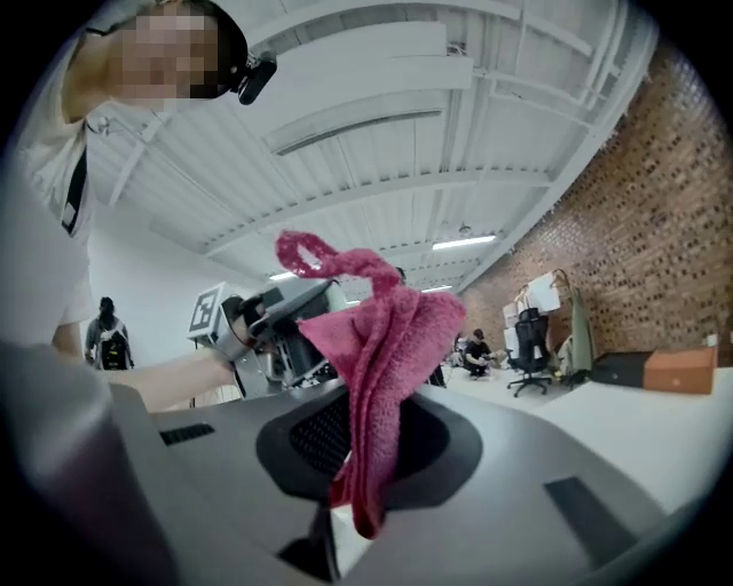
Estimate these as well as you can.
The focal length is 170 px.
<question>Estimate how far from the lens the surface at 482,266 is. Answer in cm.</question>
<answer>425</answer>
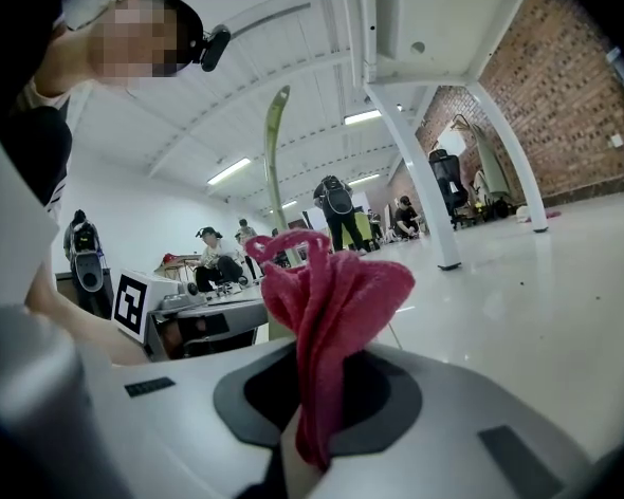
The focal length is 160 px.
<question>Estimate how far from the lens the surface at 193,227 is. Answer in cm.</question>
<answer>340</answer>
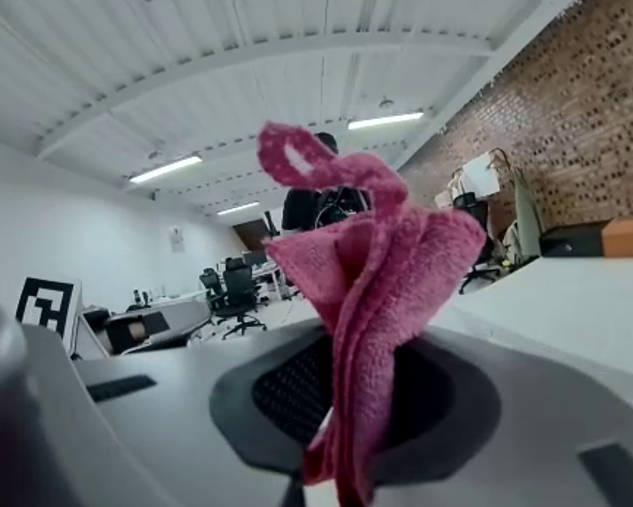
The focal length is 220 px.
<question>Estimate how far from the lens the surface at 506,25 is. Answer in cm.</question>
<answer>108</answer>
